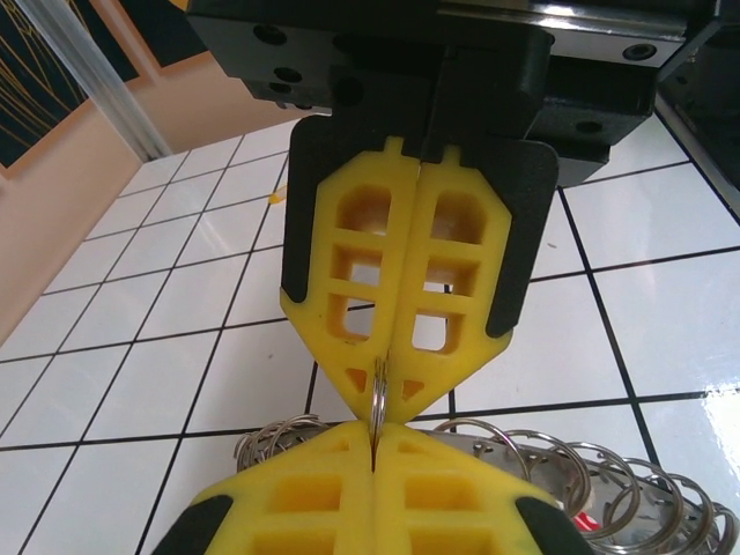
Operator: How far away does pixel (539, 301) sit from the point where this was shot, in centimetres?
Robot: 31.4 centimetres.
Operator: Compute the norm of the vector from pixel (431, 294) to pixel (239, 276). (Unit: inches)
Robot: 14.9 inches.
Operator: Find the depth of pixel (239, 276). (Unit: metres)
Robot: 0.448 metres.
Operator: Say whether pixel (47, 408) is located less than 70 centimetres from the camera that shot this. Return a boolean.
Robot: True
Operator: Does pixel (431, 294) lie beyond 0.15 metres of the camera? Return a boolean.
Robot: False
